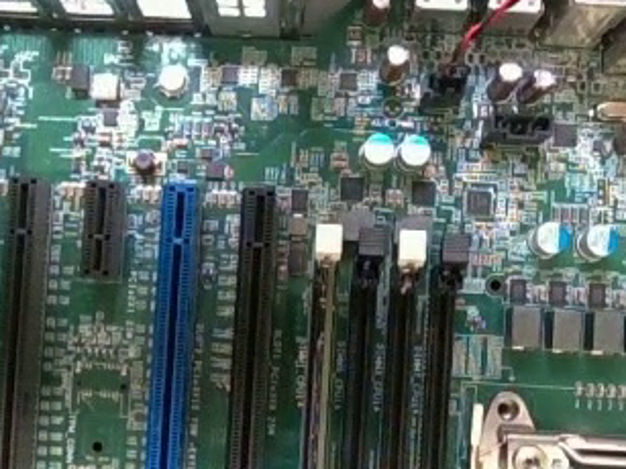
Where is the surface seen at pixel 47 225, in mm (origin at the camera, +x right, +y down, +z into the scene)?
(-71, -2, 212)

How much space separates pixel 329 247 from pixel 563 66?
83 mm

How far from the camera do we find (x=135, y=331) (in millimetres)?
210

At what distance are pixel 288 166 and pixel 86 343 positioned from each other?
72 millimetres

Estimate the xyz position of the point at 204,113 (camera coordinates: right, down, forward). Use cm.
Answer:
(-2.9, -3.2, 21.9)

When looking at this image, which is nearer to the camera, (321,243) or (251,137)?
(321,243)

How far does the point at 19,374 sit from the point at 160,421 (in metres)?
0.039

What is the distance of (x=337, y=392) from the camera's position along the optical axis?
208 millimetres

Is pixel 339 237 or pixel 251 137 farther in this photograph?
pixel 251 137

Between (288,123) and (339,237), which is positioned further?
(288,123)

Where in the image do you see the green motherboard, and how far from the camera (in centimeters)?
(96,392), 20.8 centimeters

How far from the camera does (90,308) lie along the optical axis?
21.1cm

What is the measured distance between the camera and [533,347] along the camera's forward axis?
8.22 inches

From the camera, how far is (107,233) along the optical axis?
0.204m

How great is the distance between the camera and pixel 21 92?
0.218 m

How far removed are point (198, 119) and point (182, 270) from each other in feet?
0.140

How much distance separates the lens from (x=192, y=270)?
0.676 ft

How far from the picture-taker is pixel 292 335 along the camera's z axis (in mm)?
210
